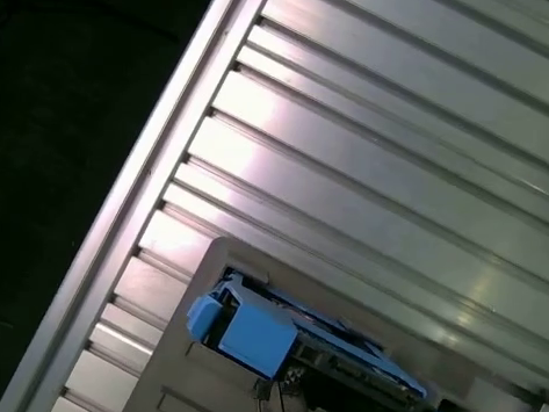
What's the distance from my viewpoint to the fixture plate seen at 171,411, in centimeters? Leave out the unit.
31.8
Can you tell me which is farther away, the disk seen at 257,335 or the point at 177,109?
point at 177,109
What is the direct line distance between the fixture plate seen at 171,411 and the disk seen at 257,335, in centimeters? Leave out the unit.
17.6
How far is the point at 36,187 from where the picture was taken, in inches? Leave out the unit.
43.8
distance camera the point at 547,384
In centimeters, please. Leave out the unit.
34.7
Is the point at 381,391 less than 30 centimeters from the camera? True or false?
True.
